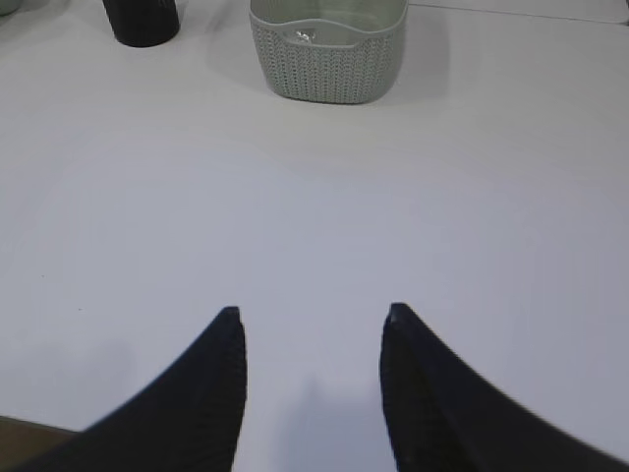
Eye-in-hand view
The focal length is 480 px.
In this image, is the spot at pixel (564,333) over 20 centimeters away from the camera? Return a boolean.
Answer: true
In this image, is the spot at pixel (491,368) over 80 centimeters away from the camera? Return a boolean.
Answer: false
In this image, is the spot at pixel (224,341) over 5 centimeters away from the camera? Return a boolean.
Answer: true
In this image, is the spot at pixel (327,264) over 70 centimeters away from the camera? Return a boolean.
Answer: false
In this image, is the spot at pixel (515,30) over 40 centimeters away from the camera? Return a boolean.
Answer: true
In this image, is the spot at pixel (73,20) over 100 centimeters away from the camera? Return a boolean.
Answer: false
